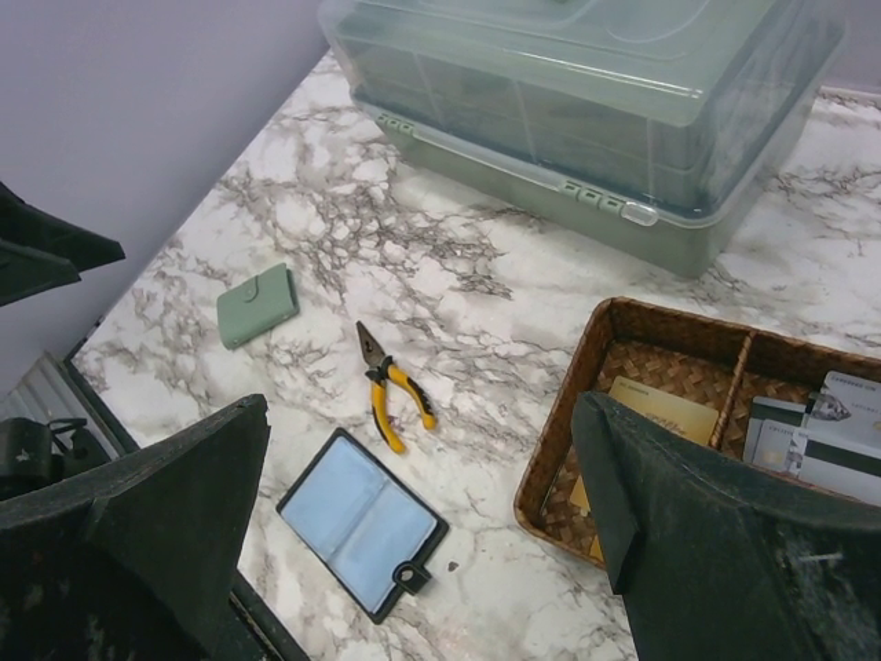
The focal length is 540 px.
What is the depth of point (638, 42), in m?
0.34
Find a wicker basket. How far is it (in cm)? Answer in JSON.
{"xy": [713, 364], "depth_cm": 44.5}
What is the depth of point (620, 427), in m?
0.12
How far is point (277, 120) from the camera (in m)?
0.85
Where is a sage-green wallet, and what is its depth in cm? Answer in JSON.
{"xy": [262, 302], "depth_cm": 65.7}
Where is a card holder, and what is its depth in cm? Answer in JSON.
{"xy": [372, 530], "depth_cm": 49.2}
